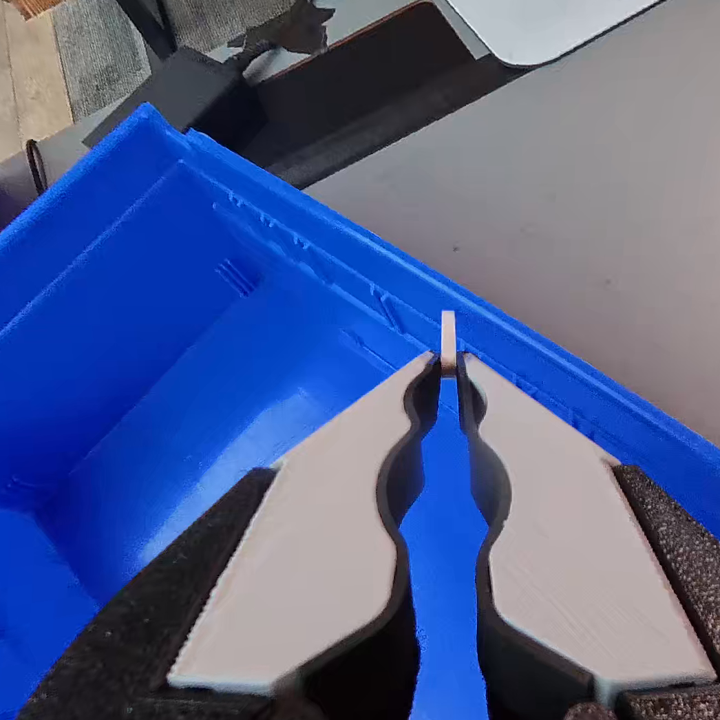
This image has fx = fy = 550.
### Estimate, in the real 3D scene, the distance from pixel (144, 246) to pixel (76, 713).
26.7 cm

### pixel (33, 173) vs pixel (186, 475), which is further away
pixel (33, 173)

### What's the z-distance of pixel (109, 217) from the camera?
28.9 cm

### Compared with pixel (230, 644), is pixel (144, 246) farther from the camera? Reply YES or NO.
YES

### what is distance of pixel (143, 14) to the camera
184.2 cm

